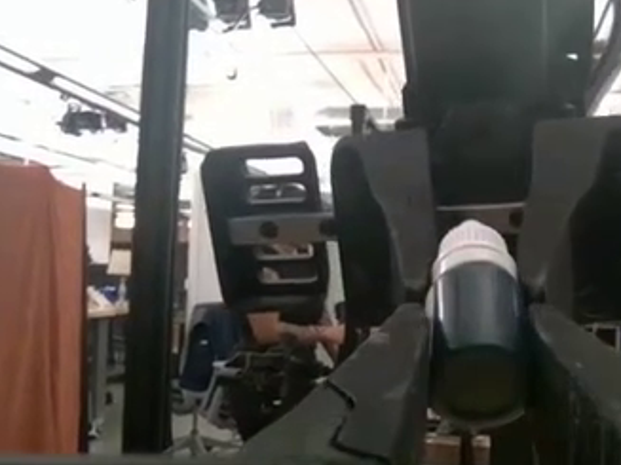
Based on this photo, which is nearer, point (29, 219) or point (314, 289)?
point (314, 289)

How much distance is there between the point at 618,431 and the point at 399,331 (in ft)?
0.12

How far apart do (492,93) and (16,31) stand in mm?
4639

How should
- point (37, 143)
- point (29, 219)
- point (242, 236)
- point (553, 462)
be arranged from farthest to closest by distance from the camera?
point (37, 143) > point (29, 219) > point (242, 236) > point (553, 462)

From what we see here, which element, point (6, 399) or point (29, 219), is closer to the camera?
point (6, 399)

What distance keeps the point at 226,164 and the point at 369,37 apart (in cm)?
472.3

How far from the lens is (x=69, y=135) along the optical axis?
550.1cm

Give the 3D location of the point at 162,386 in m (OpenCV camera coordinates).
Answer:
(-0.143, 0.153, 0.641)

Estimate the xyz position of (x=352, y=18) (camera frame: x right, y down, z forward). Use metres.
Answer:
(0.317, -1.551, 4.481)

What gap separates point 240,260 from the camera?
215 mm

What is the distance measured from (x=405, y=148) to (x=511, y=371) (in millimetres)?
105

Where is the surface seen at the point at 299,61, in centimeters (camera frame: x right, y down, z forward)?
(-7.0, -140.5, 516.9)

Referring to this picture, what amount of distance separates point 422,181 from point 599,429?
11.6 centimetres

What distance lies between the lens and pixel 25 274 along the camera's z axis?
2.94 m

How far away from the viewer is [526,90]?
199 mm

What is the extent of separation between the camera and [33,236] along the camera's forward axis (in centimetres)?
303.9

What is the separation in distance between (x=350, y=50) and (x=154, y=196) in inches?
175.55

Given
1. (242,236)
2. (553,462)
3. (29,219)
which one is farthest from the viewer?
(29,219)

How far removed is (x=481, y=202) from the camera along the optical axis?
195 millimetres

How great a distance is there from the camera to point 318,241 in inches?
8.09

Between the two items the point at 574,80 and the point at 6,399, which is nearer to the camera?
the point at 574,80

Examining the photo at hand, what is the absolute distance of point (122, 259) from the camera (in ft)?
15.33

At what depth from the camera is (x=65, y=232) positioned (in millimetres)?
3247
